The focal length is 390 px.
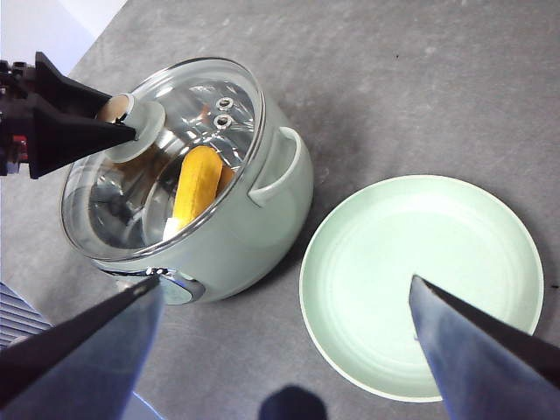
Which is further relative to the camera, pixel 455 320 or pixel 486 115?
pixel 486 115

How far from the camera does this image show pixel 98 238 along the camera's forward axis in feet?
1.310

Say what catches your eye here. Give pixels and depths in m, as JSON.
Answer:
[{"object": "corn", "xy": [197, 184], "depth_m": 0.419}]

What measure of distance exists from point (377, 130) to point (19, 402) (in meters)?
0.448

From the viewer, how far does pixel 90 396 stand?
8.9cm

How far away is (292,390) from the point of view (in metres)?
0.367

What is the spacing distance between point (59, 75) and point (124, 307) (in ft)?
1.131

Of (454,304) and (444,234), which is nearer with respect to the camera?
(454,304)

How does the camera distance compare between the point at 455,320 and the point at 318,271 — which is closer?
the point at 455,320

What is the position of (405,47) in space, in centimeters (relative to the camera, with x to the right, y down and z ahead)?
(15.4, -21.0, 51.6)

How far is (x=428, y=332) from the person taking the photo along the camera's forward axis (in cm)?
11.6

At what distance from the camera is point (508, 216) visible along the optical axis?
33.0cm

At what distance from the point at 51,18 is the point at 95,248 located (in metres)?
1.069

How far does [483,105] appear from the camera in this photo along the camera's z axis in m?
0.422

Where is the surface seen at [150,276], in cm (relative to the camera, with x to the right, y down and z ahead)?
(-12.3, 6.1, 35.6)

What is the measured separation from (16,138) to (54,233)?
41.1 cm

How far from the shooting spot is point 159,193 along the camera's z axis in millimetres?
491

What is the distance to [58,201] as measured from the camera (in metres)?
0.704
